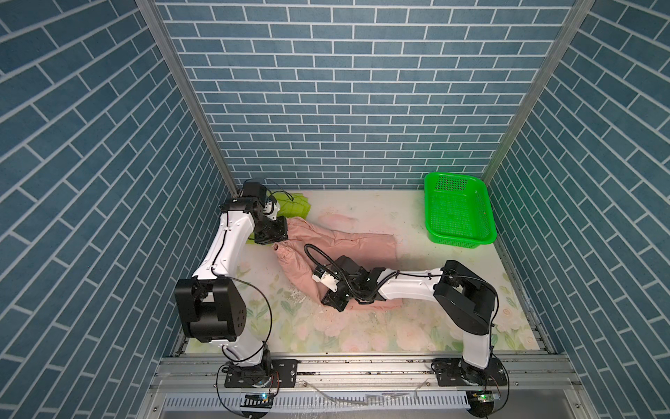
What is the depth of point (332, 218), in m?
1.161
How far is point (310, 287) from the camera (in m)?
0.840
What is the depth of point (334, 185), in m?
1.274
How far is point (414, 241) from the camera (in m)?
1.072
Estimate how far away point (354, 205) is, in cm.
118.8
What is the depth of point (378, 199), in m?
1.226
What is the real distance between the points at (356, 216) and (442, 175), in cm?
44.9
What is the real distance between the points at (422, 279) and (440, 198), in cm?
75.6
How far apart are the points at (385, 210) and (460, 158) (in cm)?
40.2
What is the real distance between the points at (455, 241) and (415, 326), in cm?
36.2
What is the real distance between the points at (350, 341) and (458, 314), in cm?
43.5
